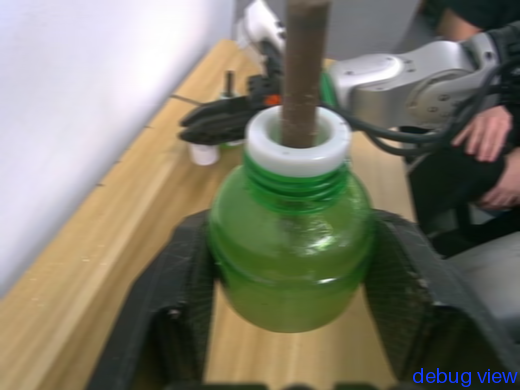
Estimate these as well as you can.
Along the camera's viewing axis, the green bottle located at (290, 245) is 7 cm out.
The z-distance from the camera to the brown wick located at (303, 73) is 6 cm.
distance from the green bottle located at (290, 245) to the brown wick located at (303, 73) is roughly 3 cm
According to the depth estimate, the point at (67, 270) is 24 cm from the camera.
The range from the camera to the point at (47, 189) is 27 cm.
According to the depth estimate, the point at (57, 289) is 23 cm from the camera.
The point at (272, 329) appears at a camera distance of 8 cm.
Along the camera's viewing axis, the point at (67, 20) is 24 cm out.
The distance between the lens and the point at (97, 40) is 28 cm.
